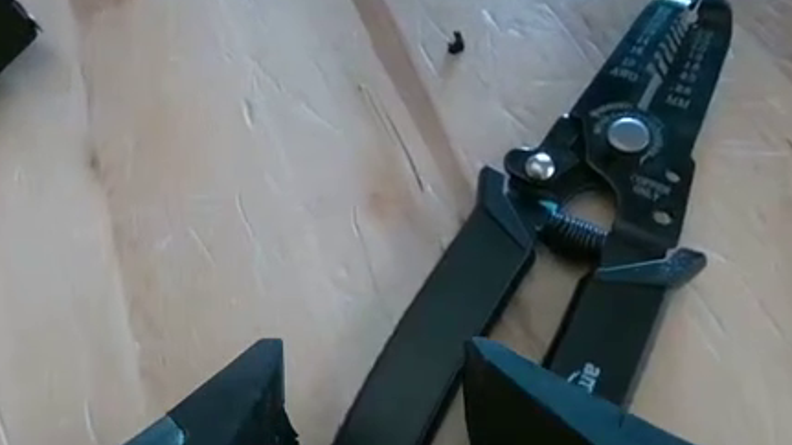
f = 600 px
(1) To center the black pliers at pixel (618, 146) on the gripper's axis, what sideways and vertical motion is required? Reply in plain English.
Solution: The in-plane displacement from the gripper axis to the black pliers at pixel (618, 146) amounts to 57 millimetres to the right and 33 millimetres up.
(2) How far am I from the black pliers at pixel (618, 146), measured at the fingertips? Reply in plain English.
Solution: The black pliers at pixel (618, 146) are 78 millimetres away.
